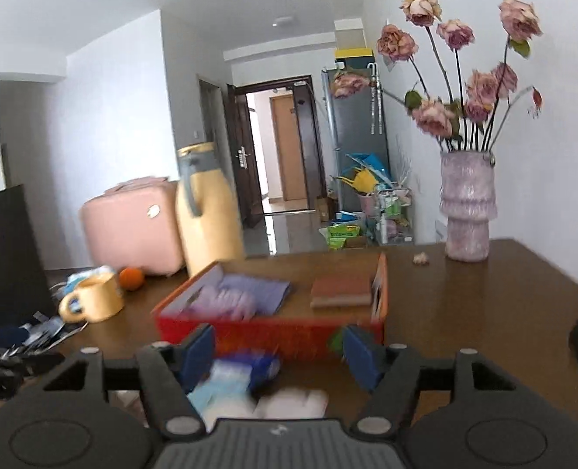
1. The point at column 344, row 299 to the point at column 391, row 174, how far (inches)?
Going straight from the point at column 344, row 299 to the point at column 391, row 174 covers 108.9in.
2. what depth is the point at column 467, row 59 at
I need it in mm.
The distance from the camera to the point at column 467, row 59 is 871mm.
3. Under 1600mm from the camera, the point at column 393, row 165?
no
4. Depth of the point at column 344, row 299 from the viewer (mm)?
In this image, the depth of the point at column 344, row 299 is roughly 520mm.
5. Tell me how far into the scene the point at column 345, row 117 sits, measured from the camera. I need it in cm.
The point at column 345, row 117 has a depth from the camera of 306.2cm.
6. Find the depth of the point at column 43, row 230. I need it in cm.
In camera coordinates, the point at column 43, row 230 has a depth of 336.7cm.
